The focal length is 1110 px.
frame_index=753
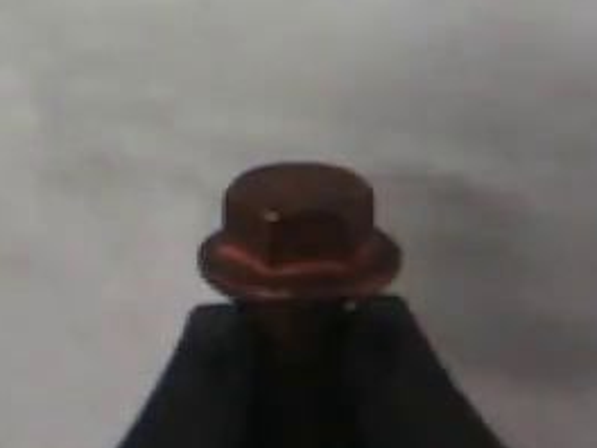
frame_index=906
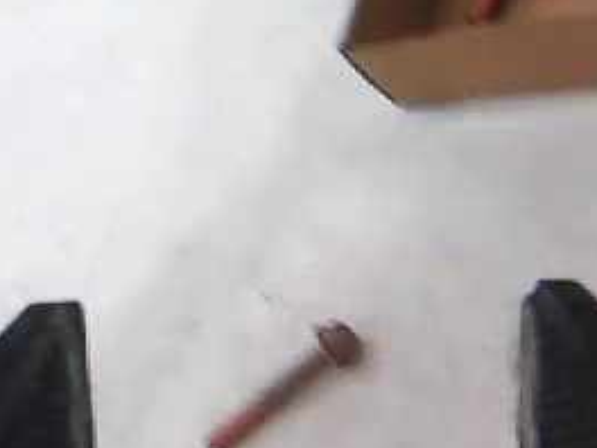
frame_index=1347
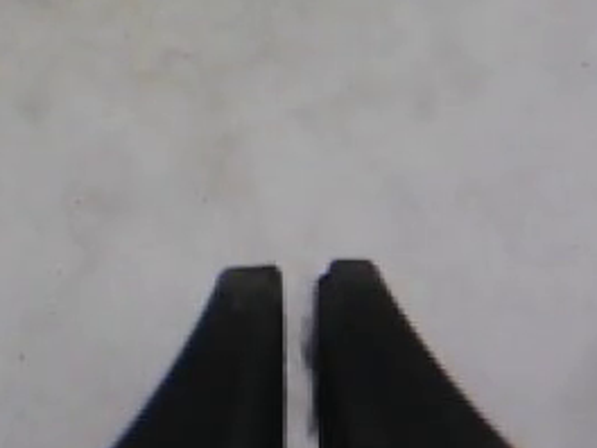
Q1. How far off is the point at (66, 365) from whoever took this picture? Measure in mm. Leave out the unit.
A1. 229

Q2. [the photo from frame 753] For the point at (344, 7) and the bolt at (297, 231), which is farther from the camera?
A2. point at (344, 7)

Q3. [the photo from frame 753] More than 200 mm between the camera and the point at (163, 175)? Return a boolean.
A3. false

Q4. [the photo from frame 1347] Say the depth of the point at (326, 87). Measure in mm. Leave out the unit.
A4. 240

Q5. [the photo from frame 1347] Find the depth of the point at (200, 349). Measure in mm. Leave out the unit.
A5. 107

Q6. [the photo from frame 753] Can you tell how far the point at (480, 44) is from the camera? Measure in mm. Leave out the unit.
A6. 154

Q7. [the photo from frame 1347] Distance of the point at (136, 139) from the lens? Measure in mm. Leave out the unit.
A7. 249

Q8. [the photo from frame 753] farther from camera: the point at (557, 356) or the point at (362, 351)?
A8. point at (557, 356)

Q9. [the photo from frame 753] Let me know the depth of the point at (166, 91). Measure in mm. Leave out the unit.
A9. 157

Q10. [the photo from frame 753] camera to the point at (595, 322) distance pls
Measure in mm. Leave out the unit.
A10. 169

